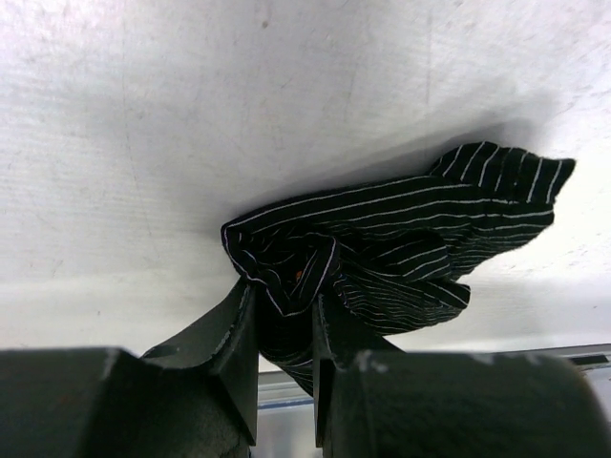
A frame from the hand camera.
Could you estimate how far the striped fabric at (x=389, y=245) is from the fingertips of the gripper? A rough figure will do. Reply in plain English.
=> Right now, the striped fabric at (x=389, y=245) is 4 cm from the gripper tips.
